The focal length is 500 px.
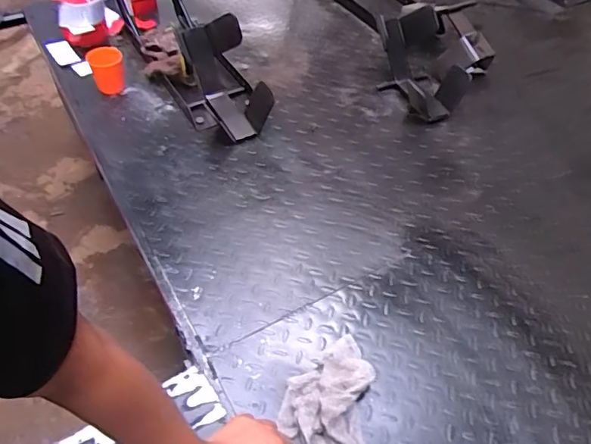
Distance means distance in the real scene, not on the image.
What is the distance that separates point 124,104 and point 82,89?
0.13 metres

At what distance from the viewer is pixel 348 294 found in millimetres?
875

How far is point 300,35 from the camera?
56.38 inches

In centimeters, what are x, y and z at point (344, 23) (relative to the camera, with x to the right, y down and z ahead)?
(14.4, -58.0, 145.8)

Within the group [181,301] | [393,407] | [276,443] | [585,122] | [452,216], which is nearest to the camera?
[276,443]

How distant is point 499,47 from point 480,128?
422 mm

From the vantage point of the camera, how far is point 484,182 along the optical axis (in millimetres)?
1070

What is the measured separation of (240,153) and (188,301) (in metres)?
0.37

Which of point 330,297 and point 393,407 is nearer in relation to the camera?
point 393,407

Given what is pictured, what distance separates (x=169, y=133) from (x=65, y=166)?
35.26 inches

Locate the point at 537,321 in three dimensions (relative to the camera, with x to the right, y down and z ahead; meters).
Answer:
(0.419, 0.172, 0.860)

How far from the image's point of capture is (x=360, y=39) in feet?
4.58

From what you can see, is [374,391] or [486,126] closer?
[374,391]

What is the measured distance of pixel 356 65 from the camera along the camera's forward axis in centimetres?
132.0

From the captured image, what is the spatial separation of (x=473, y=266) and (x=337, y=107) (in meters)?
0.50

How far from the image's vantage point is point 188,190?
100.6 cm

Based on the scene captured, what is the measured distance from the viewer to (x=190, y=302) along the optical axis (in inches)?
33.19

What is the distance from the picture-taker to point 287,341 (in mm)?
813

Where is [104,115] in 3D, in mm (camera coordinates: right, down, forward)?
(-431, -240, 1125)

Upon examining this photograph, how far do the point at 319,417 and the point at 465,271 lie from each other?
1.302 ft

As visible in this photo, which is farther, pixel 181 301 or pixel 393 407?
pixel 181 301

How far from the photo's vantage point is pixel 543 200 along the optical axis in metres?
1.04

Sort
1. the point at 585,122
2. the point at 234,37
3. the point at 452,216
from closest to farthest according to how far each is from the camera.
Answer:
the point at 452,216 → the point at 234,37 → the point at 585,122
